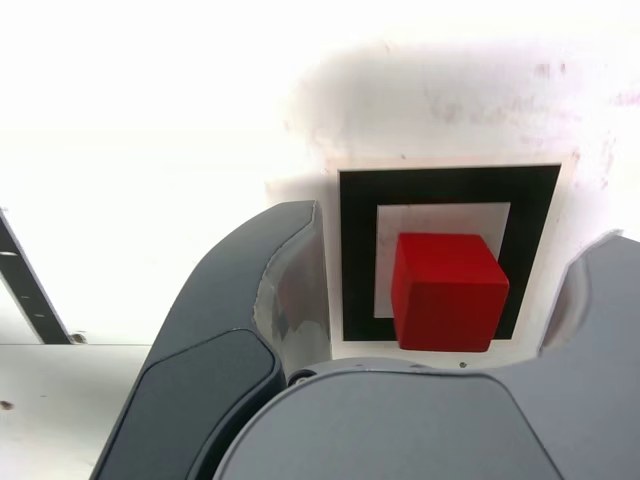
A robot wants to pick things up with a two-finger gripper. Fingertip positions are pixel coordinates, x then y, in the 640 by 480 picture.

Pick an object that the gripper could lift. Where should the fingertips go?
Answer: [[370, 278], [506, 271]]

